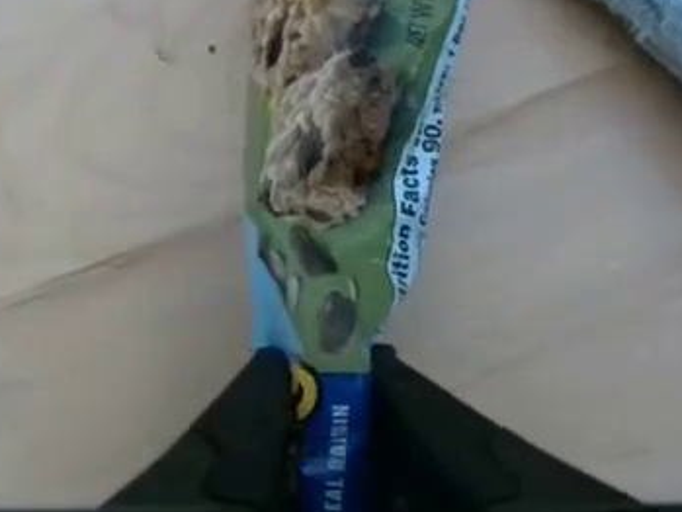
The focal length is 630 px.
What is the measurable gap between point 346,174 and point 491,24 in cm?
6.0

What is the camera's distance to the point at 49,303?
0.359 ft

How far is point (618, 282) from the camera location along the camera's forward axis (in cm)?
12.9

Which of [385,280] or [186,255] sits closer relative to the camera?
[385,280]

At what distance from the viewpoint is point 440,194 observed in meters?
0.124

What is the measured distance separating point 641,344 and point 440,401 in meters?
0.062

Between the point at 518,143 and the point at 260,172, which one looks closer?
the point at 260,172

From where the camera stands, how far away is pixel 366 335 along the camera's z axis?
0.287ft

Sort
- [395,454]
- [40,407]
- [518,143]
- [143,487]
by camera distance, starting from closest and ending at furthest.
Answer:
[143,487]
[395,454]
[40,407]
[518,143]

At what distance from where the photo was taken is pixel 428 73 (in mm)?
92

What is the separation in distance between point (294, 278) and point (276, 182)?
1.4 cm

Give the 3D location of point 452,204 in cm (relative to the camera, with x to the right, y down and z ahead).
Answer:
(2.1, -1.0, 12.4)

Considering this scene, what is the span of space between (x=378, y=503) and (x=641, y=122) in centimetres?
9.1

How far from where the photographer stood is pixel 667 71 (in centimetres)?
13.4

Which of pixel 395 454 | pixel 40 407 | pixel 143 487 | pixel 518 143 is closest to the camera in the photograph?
pixel 143 487

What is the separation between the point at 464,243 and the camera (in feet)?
0.407

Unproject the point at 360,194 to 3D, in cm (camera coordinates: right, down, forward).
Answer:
(0.2, -0.9, 8.9)

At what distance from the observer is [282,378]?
0.090m

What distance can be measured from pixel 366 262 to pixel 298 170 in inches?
0.66

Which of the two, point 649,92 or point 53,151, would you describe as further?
point 649,92

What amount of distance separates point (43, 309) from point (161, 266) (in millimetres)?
23

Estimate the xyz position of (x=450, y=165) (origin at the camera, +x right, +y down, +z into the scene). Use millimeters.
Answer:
(20, -17, 125)

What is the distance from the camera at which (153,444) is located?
0.110 meters
